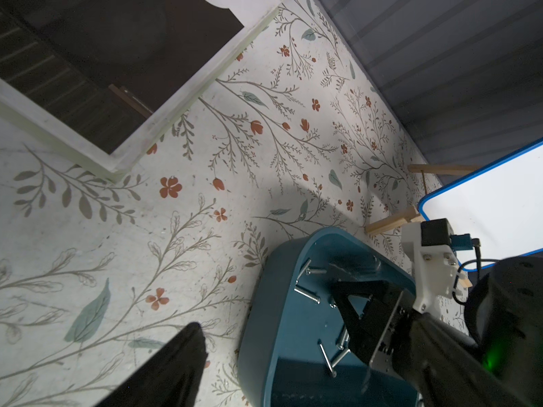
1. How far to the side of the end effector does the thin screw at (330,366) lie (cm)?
right by 2.8
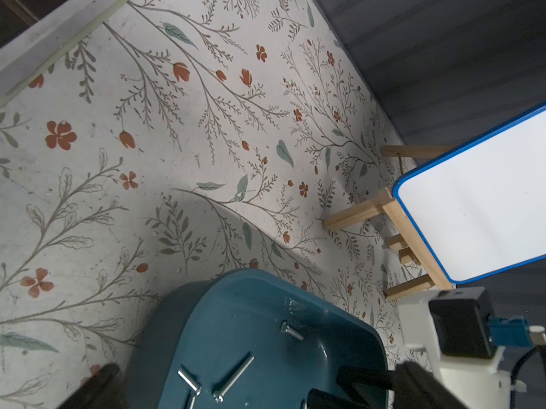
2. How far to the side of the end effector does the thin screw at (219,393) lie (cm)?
left by 2.7
